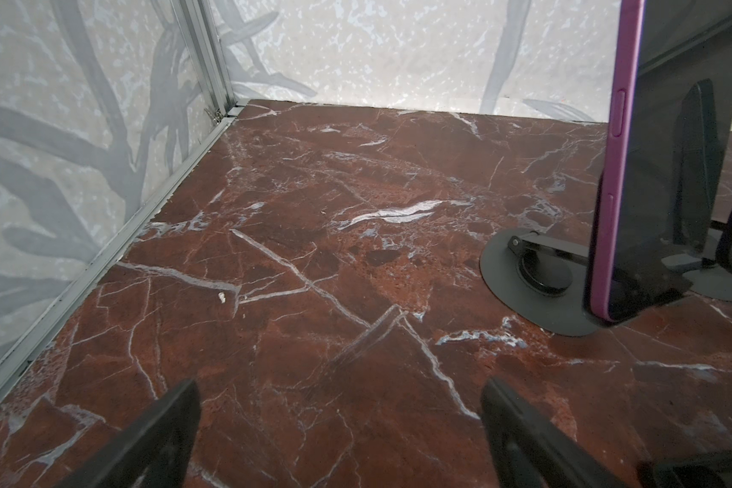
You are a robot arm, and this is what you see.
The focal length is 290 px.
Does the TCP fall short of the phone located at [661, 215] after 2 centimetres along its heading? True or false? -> True.
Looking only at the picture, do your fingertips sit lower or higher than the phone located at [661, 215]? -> Lower.
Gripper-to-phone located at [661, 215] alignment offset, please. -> Right 15.2 centimetres, up 3.3 centimetres.
